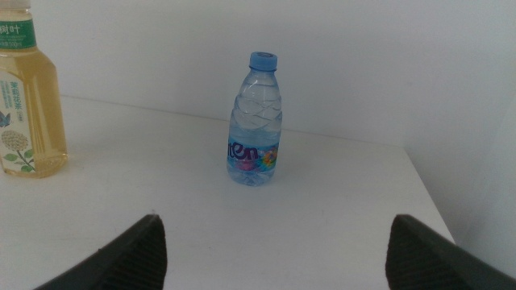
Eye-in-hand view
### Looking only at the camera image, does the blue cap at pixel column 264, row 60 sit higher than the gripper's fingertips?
Yes.

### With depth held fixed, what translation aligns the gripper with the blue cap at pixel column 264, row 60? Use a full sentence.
Getting the TCP in line with the blue cap at pixel column 264, row 60 takes 1 millimetre to the left and 20 millimetres up.

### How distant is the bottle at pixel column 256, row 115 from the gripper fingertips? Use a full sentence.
From the end effector fingertips to the bottle at pixel column 256, row 115 it is 312 millimetres.

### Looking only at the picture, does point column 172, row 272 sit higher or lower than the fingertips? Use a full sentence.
Point column 172, row 272 is lower in the picture.

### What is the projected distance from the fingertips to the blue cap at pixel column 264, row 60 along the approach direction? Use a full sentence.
Looking down the gripper's axis, the fingertips are behind the blue cap at pixel column 264, row 60 by 307 millimetres.

